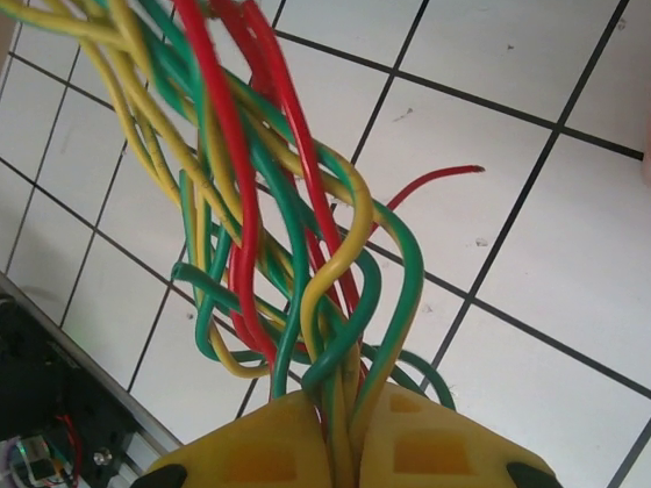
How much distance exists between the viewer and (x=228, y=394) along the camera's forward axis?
0.32m

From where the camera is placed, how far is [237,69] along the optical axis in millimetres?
331

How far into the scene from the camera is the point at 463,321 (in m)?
0.25

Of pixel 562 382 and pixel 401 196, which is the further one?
pixel 401 196

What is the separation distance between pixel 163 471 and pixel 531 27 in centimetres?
26.6

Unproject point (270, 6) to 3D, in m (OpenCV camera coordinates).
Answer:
(-0.038, -0.166, 0.320)

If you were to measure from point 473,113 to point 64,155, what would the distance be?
14.19 inches

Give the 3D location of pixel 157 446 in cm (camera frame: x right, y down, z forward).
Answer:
(-13.0, 15.7, 35.4)

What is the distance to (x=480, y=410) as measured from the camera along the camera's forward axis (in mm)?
246

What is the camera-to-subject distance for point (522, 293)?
239mm

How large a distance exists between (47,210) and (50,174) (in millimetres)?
34

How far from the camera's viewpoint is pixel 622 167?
0.22 metres

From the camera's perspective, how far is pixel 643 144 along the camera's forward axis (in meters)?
0.22

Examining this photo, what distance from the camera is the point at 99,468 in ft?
1.22

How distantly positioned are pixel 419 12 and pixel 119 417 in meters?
0.36

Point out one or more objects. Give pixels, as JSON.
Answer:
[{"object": "cables", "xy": [265, 184]}]

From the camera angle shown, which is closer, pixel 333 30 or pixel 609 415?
pixel 609 415

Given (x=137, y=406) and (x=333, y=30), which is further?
(x=137, y=406)
